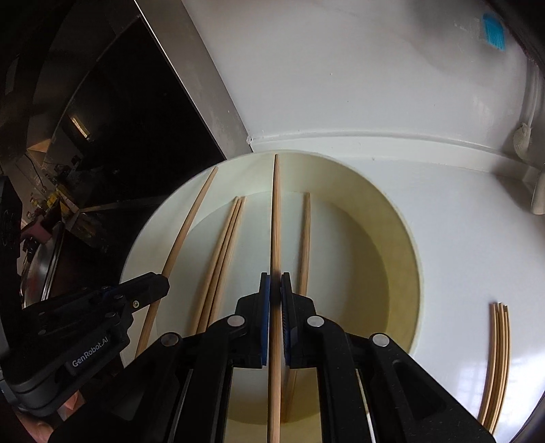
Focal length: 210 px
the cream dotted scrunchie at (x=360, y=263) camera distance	no cream dotted scrunchie in view
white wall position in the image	(x=341, y=85)
